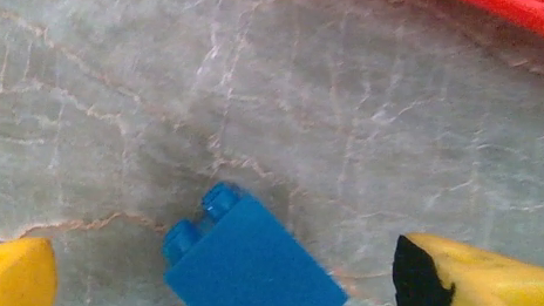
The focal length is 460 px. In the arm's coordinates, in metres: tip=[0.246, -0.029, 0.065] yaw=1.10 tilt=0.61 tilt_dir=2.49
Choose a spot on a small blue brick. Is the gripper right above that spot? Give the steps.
Small blue brick: pixel (238, 270)
Spot straight below the gripper: (207, 237)
Error right in the image ~ 0.008 m
Error up in the image ~ -0.008 m
Image right, in the arm's axes = (cos(yaw), sin(yaw)) = (cos(1.10), sin(1.10)) = (0.454, 0.891)
Image up, in the arm's axes = (-sin(yaw), cos(yaw)) = (-0.891, 0.454)
Move = error right * image right + error up * image up = 0.008 * (0.454, 0.891) + (-0.008) * (-0.891, 0.454) = (0.011, 0.003) m
Goal = tip + move = (0.246, -0.029) + (0.011, 0.003) = (0.257, -0.026) m
Length of the move = sqrt(0.011**2 + 0.003**2) = 0.011 m
Lined up (within 0.02 m)? 0.011 < 0.02, so yes
